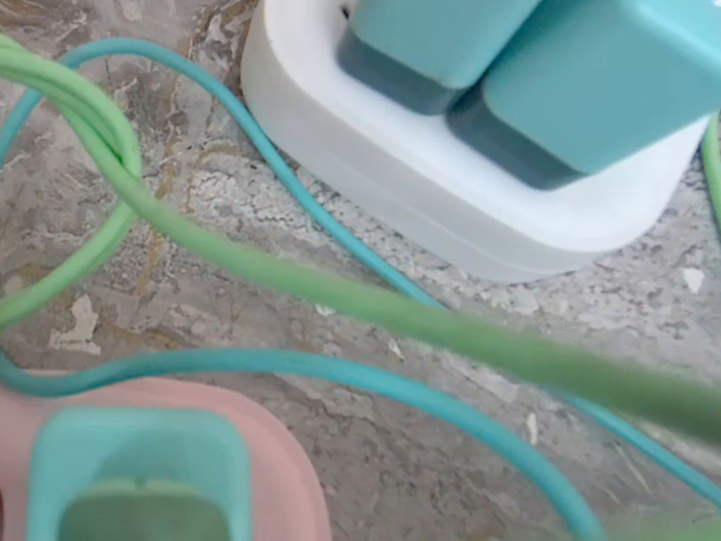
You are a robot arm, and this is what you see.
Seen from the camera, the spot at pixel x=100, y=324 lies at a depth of 14 centimeters.
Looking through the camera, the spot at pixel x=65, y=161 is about 15 centimeters away.
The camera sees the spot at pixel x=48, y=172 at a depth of 15 centimeters.
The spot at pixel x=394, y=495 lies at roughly 16 centimeters from the camera.
